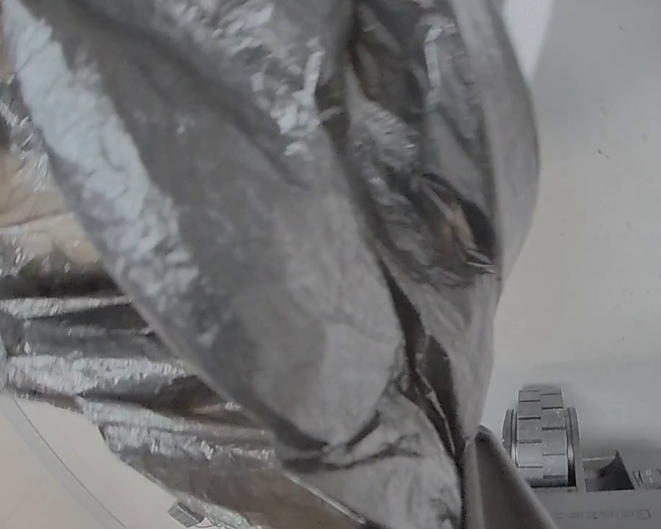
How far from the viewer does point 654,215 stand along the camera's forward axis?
0.836 feet

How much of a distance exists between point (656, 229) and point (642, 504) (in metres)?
0.256

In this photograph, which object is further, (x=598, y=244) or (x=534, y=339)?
(x=534, y=339)

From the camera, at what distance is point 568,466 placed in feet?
0.953

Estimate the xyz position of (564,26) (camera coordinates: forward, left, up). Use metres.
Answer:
(0.225, -0.180, 0.198)

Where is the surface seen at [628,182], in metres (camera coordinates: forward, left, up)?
(0.254, -0.261, 0.073)

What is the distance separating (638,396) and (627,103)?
1.170 ft

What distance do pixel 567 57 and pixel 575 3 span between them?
47 millimetres

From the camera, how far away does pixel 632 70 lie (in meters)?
0.213

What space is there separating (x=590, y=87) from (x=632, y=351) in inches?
11.76

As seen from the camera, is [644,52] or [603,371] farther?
[603,371]

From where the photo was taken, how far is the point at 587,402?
0.375 metres

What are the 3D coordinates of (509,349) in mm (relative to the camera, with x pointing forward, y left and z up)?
(387, -199, -102)

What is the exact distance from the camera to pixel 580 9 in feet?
0.698

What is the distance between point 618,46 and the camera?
0.211 meters

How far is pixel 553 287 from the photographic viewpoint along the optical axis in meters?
0.332

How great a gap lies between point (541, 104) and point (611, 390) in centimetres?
35.2

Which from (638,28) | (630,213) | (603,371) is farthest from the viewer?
(603,371)

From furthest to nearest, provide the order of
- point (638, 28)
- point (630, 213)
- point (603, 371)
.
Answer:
point (603, 371)
point (630, 213)
point (638, 28)

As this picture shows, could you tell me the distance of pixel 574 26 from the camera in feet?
0.727

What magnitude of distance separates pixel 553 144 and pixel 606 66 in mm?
84

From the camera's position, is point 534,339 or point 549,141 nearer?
point 549,141

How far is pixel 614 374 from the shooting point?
1.126ft
